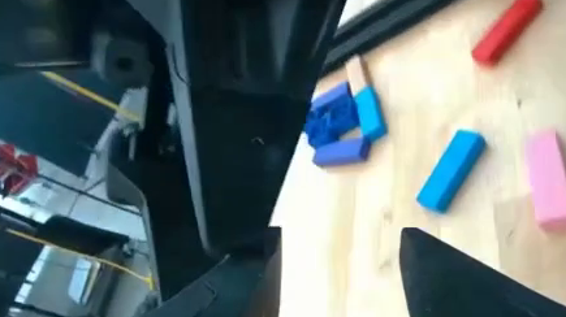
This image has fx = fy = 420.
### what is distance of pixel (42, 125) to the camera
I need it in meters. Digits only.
3.80

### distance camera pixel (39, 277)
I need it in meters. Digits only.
2.98

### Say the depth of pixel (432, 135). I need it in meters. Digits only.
0.41

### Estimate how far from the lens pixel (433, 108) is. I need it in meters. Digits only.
0.43

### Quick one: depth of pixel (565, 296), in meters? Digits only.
0.25

